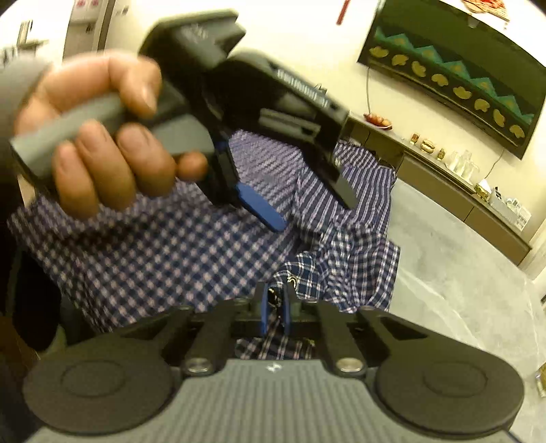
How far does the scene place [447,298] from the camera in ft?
0.955

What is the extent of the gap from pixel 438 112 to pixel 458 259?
1.584 metres

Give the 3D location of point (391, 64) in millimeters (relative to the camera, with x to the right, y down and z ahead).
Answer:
(816, -1205, 1356)

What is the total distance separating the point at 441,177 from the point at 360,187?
1.289m

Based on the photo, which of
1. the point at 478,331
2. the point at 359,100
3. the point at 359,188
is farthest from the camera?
the point at 359,100

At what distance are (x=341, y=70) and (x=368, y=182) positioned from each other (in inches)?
66.80

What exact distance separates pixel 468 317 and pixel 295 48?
2236 millimetres

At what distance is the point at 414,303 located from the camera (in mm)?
266

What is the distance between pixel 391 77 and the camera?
4.699 ft

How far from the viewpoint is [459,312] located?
27.4cm

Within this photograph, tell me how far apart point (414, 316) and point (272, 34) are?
2.409m

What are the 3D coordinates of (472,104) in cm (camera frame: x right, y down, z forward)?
(131.4, -88.3, 115.1)

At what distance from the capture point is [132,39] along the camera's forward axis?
247.7 cm

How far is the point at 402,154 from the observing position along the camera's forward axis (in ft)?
5.056

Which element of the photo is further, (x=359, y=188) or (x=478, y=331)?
(x=359, y=188)

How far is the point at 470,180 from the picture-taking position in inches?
53.11

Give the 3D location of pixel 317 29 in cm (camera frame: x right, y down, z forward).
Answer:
(33.7, -167.9, 154.9)

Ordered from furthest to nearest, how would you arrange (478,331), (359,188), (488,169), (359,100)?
(359,100)
(488,169)
(359,188)
(478,331)

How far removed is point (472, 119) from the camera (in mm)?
1208

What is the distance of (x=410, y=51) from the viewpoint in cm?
123.2

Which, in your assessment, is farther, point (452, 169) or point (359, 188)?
point (452, 169)

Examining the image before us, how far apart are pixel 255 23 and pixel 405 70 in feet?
4.687
